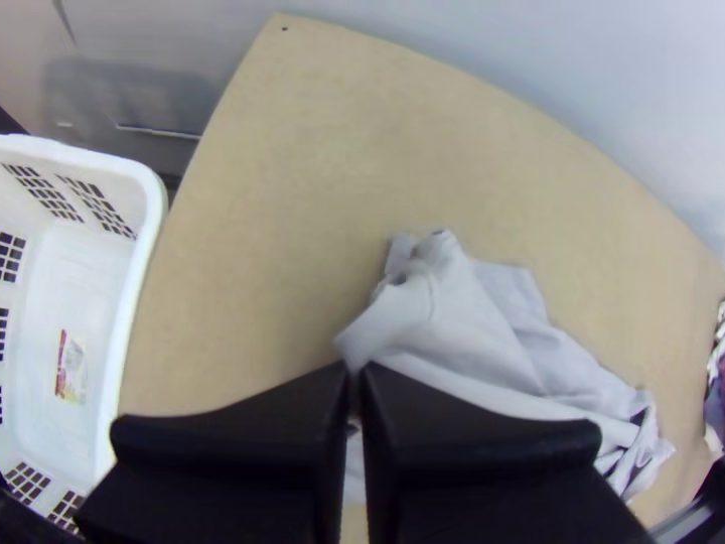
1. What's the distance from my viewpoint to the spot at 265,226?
Close to 27.9 cm.
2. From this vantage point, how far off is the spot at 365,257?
About 29.4 cm from the camera.
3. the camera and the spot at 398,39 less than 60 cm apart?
yes
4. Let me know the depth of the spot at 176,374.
Maybe 24.5 cm.
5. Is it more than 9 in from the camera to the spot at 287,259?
yes
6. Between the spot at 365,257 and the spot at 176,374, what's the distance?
Best guess: 18.6 cm.
